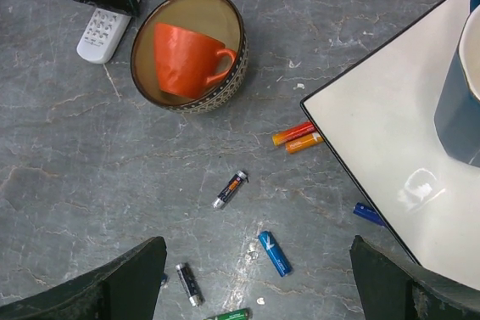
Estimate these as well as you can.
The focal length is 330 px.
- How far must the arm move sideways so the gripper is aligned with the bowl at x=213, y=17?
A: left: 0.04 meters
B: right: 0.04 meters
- A
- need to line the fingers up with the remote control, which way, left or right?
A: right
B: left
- B
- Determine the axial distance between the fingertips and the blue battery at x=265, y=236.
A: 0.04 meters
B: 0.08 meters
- B
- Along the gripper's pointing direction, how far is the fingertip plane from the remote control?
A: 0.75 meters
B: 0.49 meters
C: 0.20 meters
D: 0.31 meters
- D
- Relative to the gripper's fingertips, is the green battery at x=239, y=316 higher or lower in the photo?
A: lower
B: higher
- A
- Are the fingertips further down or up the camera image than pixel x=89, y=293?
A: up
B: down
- A
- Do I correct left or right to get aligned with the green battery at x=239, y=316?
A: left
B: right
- A
